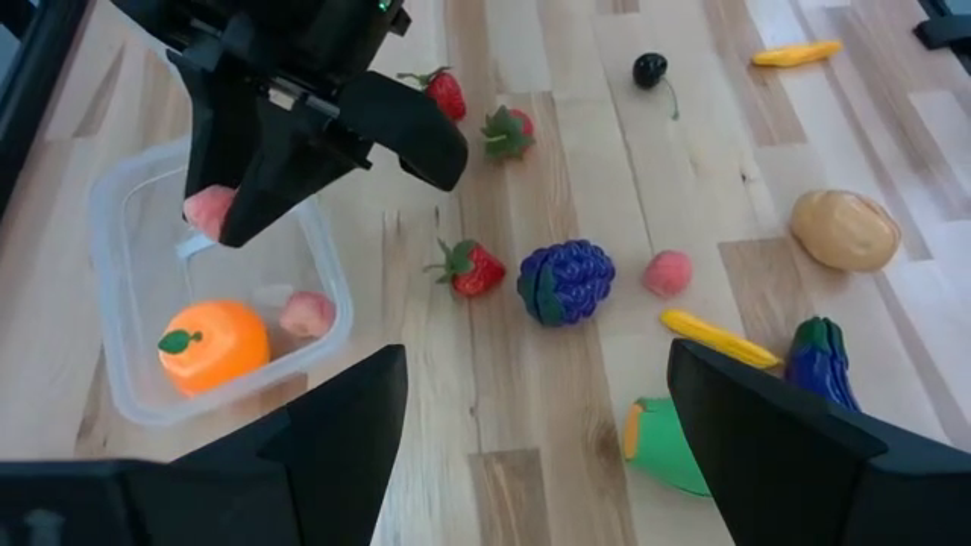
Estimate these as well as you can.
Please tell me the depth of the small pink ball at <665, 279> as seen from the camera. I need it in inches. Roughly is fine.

12 inches

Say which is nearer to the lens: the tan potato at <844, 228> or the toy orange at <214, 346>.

the toy orange

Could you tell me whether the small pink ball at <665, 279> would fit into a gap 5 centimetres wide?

yes

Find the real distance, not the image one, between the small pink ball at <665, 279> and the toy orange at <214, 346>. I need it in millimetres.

251 millimetres

